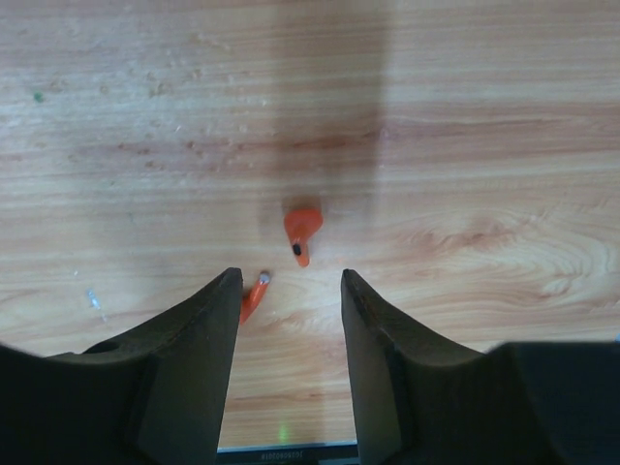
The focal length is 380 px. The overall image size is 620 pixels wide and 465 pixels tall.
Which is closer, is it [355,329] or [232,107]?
[355,329]

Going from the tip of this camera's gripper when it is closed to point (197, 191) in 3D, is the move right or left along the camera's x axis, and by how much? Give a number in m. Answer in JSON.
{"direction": "left", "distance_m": 0.039}

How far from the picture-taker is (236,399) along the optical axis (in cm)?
25.6

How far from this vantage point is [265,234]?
0.557 feet

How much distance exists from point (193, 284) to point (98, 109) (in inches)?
3.55

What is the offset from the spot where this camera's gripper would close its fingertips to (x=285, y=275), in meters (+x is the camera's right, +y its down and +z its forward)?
(-0.004, 0.003, 0.037)

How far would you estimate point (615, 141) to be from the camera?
0.148m

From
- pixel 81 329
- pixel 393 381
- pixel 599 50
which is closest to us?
pixel 393 381

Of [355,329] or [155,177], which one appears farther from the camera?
[155,177]

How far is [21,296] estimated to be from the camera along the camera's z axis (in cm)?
18.8

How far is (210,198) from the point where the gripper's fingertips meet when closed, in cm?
4.8

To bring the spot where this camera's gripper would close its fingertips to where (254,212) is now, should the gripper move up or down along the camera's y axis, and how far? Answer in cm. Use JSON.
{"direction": "up", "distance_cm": 2.7}

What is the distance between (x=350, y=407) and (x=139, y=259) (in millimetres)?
181

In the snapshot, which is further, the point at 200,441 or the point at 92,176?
the point at 92,176

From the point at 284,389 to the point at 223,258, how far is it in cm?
12.1

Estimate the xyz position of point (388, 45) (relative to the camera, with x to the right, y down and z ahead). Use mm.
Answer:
(27, -61, 123)

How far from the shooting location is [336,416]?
0.274 m

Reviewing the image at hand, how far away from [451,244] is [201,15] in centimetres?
13.9

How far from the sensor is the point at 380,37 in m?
0.122

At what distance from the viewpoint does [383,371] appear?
7.3cm

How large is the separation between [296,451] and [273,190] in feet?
0.811

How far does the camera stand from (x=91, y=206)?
0.517 ft

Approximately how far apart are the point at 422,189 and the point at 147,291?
0.141m

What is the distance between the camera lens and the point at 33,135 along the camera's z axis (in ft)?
0.452

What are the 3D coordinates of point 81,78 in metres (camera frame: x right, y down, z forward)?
(-0.076, -0.051, 0.126)

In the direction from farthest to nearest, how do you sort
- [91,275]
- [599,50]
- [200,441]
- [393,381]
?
[91,275], [599,50], [200,441], [393,381]

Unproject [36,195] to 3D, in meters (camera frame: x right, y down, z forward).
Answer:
(-0.111, -0.014, 0.153)
